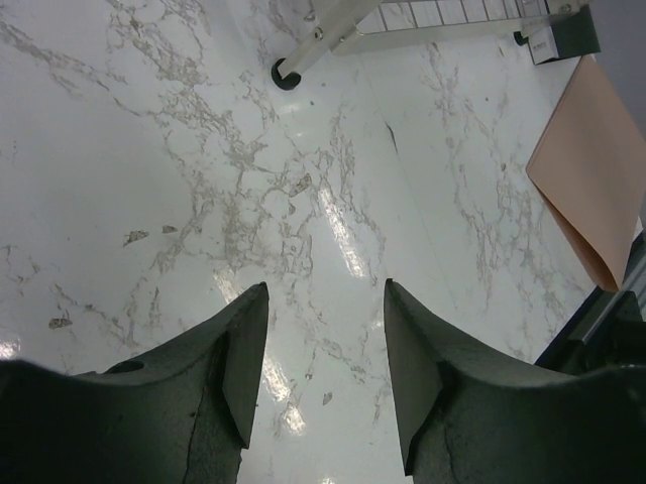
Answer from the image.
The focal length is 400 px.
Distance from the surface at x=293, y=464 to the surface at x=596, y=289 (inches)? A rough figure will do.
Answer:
20 inches.
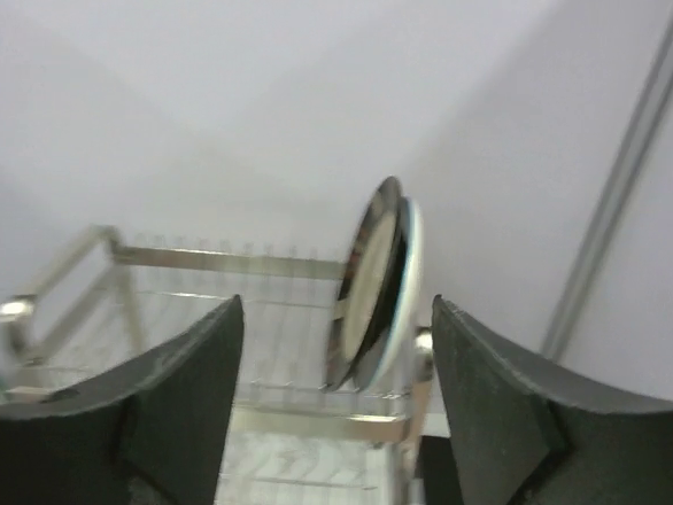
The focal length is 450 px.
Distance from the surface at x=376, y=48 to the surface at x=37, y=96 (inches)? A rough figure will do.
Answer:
17 inches.
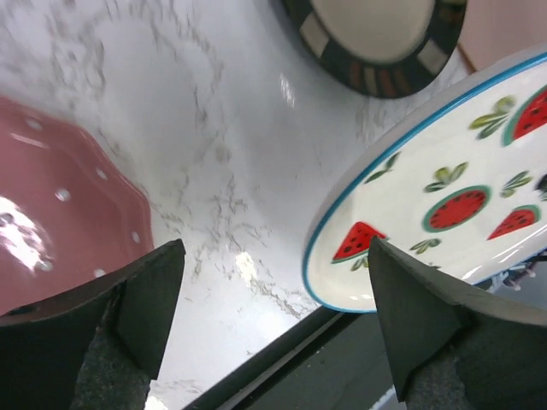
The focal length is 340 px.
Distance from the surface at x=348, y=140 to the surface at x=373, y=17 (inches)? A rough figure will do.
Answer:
4 inches.
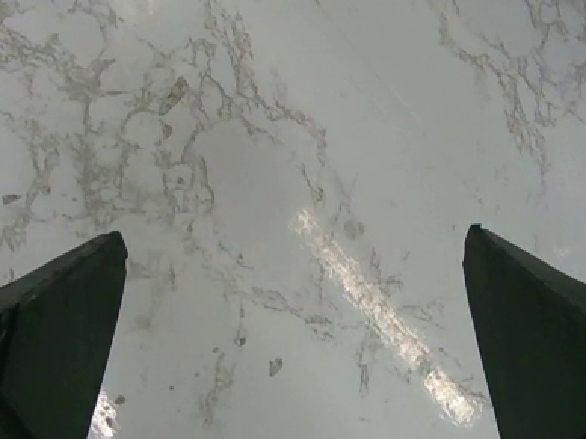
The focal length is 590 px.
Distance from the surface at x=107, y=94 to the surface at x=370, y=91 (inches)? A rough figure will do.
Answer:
6 inches.
